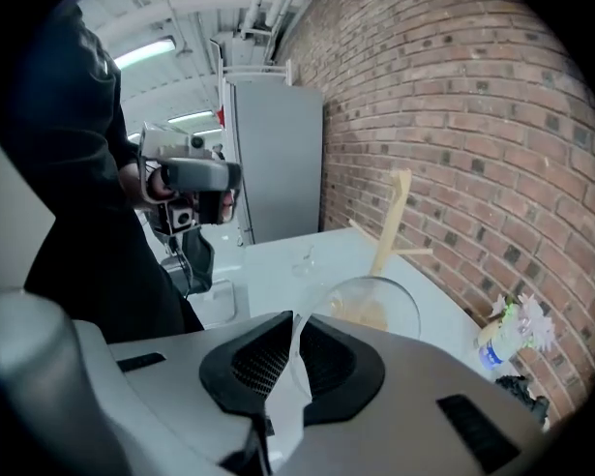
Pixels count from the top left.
shallower of the tree located at x=393, y=224 and the grey cabinet located at x=272, y=157: tree
shallower of the point at x=219, y=338 and the point at x=306, y=165: point at x=219, y=338
shallower of the point at x=362, y=223 and the point at x=404, y=238: point at x=404, y=238
shallower of the point at x=176, y=275 and the point at x=234, y=228: point at x=176, y=275
depth reading for the point at x=257, y=191 (millimetres): 812
distance from the tree located at x=393, y=224 to the grey cabinet located at x=272, y=157 (millimetres): 761
